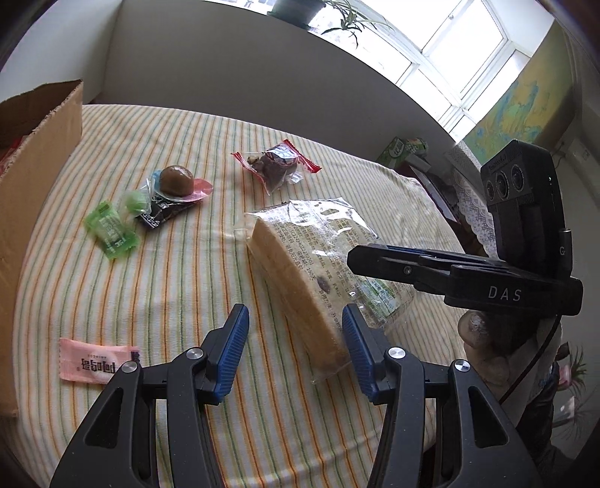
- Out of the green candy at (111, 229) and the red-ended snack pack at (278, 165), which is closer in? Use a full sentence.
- Between the green candy at (111, 229) and the red-ended snack pack at (278, 165), the one more in the foreground is the green candy.
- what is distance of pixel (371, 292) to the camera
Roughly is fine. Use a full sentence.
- From the viewpoint of this photo, pixel (371, 292) is 0.15 meters away.
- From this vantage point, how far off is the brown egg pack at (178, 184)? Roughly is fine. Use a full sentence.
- Seen from the camera, the brown egg pack at (178, 184) lies at a depth of 0.14 meters.
